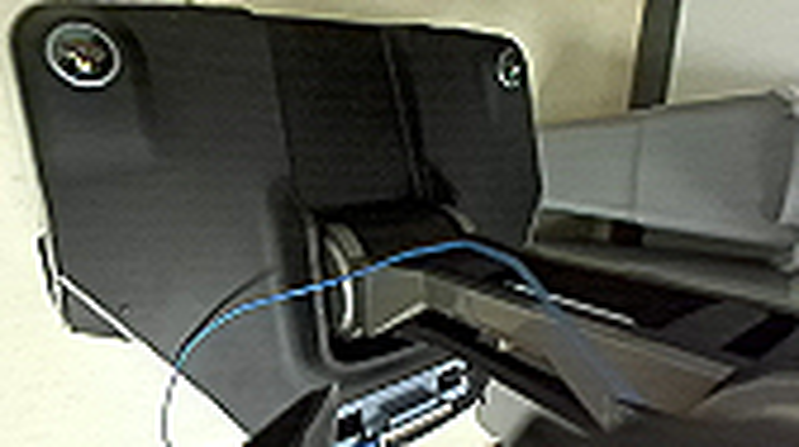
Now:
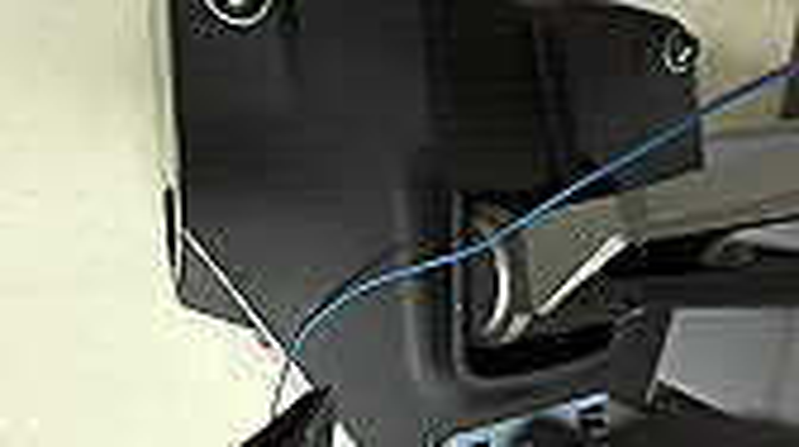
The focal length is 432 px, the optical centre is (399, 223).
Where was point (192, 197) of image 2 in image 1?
[64, 248]
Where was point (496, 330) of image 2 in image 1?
[347, 328]
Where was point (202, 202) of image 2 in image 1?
[75, 245]
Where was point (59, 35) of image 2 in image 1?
out of view
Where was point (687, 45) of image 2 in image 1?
[516, 64]
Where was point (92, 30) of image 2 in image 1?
out of view
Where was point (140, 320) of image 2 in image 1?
[37, 342]
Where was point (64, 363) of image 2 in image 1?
out of view
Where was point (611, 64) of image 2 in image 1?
[452, 83]
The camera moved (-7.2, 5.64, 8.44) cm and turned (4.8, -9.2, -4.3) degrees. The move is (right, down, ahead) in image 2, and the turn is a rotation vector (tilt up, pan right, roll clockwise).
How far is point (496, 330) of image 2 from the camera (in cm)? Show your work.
Same point in image 1: (347, 328)
Lens distortion: small
Without the rotation = (347, 328) rotated by (-4.8, 9.2, 4.3) degrees = (407, 365)
Disparity in x = 407 − 496 = -89 px
Pixels from centre = 407 − 399 = 8 px
Depth = (focal length × move right − pixels from centre × move ahead) / disparity = (432 × (-7.2) − 8 × 8.44) / (-89) = (-3110.4 − 67.52) / (-89) = -3177.92 / (-89) = 35.7 cm
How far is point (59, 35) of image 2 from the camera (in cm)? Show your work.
Same point in image 1: out of view, so can't triangulate
Estimated depth ≈ 56.9 cm
